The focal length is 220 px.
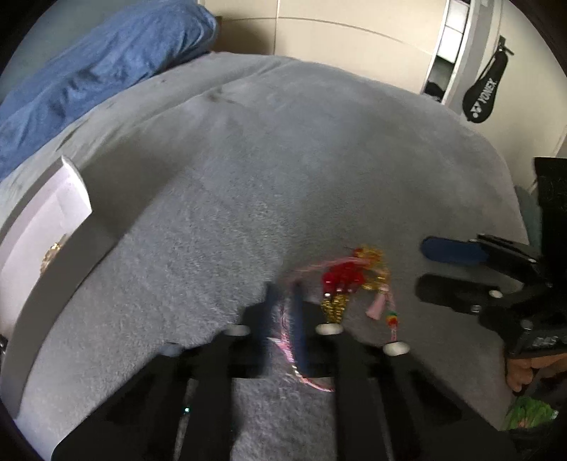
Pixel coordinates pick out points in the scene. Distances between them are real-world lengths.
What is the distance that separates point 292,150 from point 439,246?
165mm

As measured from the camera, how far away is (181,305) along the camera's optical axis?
0.387 ft

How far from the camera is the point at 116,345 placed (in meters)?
0.095

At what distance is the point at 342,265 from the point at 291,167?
0.350ft

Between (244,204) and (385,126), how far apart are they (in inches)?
9.76

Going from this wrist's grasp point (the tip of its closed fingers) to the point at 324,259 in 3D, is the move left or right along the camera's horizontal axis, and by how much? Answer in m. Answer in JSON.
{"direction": "right", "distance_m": 0.027}

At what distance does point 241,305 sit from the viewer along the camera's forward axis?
4.79 inches

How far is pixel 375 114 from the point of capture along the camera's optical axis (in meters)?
0.293

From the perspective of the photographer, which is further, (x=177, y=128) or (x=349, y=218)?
(x=177, y=128)

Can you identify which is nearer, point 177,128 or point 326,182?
point 326,182

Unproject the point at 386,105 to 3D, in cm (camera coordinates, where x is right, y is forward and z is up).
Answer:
(18.8, 31.9, 23.6)

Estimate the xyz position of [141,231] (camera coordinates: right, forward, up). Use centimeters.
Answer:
(-11.2, 14.6, 0.3)

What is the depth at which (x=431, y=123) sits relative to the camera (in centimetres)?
29.5

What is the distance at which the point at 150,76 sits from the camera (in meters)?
0.492

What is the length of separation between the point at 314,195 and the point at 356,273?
2.96 inches

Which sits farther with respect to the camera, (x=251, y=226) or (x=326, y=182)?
(x=326, y=182)

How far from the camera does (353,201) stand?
0.176 metres

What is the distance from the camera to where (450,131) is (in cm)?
28.9

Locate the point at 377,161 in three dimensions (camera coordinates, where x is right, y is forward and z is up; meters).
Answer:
(0.103, 0.215, 0.080)

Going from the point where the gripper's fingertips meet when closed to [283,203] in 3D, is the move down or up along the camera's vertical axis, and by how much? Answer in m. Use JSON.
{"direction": "up", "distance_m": 0.059}

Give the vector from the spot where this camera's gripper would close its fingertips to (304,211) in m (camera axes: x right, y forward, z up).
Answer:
(0.016, 0.035, 0.052)

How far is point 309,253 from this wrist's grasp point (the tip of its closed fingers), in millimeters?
32

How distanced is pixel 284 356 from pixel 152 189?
176 millimetres

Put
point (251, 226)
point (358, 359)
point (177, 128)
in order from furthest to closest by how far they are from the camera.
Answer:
point (177, 128), point (251, 226), point (358, 359)

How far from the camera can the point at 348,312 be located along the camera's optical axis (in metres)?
0.123

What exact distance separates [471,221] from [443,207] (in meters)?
0.042

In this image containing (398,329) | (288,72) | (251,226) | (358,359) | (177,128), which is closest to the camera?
(358,359)
